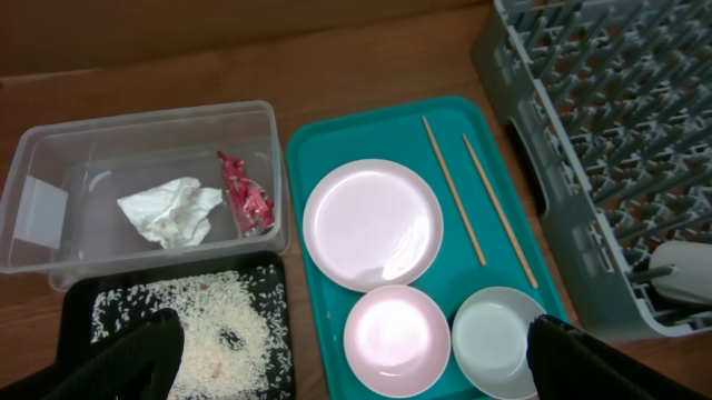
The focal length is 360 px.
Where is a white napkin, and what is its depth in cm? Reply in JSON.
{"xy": [167, 210], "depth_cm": 45.5}
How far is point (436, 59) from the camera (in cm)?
60.0
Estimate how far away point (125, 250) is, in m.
0.49
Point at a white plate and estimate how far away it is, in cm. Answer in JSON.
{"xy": [372, 227], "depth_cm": 49.4}
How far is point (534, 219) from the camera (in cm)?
50.4
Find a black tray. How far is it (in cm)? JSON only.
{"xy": [78, 309], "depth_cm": 44.9}
